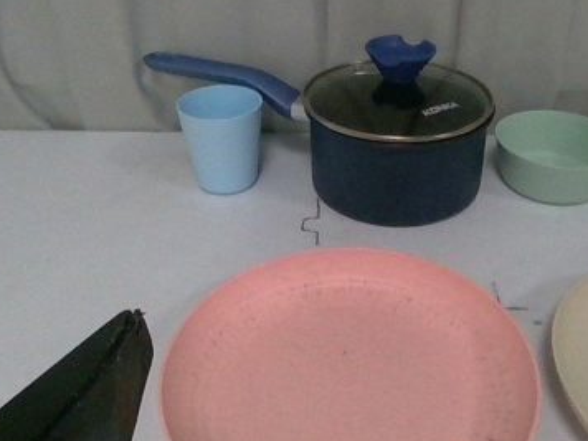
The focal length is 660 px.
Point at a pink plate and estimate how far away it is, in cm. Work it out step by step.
Pixel: (352, 390)
Opposite edges: (162, 398), (539, 398)
Span in pixels = 539 - 162 = 377 px
True span ≈ 21.9 cm
Distance from the camera = focal length × true span / span in pixels = 660 × 21.9 / 377 = 38.3 cm
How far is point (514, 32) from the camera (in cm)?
63.2
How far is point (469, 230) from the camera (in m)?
0.572
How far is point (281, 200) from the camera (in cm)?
61.0
